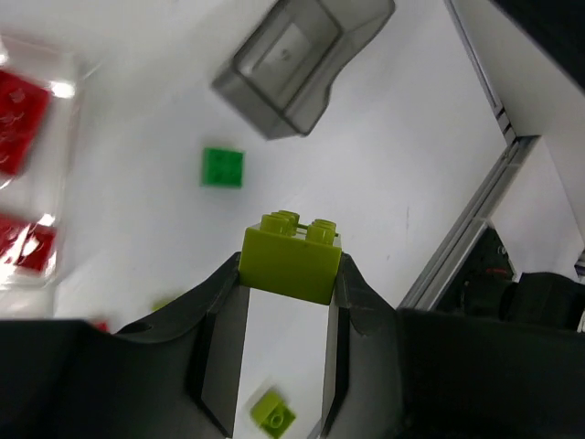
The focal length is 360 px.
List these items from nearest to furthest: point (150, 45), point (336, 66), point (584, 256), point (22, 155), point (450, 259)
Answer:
point (22, 155), point (150, 45), point (336, 66), point (450, 259), point (584, 256)

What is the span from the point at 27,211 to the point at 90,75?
107 millimetres

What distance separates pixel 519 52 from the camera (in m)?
0.487

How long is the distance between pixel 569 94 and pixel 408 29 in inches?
10.48

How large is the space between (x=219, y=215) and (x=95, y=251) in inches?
3.99

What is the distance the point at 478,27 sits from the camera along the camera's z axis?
0.491m

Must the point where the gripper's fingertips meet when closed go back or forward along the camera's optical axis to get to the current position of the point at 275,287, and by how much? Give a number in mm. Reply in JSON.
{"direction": "back", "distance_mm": 24}

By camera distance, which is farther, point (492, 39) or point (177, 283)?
point (492, 39)

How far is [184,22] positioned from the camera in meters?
0.289

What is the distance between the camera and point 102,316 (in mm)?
277

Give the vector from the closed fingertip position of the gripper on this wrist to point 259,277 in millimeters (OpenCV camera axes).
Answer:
(-4, 1, -37)

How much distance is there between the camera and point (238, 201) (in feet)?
1.067

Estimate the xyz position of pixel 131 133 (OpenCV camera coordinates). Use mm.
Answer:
(-125, -69, 276)

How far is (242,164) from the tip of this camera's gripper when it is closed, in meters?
0.178

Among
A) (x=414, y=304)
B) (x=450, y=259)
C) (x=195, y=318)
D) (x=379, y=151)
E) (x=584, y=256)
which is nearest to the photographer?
(x=195, y=318)

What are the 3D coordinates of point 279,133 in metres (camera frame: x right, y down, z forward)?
(-0.013, -0.084, 0.339)

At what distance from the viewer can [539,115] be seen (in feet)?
1.779

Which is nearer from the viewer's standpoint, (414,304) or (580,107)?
(414,304)

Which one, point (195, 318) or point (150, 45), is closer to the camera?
point (195, 318)

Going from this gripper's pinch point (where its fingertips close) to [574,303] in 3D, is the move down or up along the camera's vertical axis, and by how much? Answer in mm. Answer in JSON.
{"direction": "down", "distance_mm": 68}

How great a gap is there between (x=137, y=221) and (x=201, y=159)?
7.3cm

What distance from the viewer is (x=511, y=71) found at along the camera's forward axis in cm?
51.4

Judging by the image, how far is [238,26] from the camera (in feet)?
1.021

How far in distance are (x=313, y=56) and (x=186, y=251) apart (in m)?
0.223

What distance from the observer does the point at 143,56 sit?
275 mm

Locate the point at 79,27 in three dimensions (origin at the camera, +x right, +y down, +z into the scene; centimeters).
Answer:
(-15.2, -13.9, 25.3)

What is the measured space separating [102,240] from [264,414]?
0.223 metres
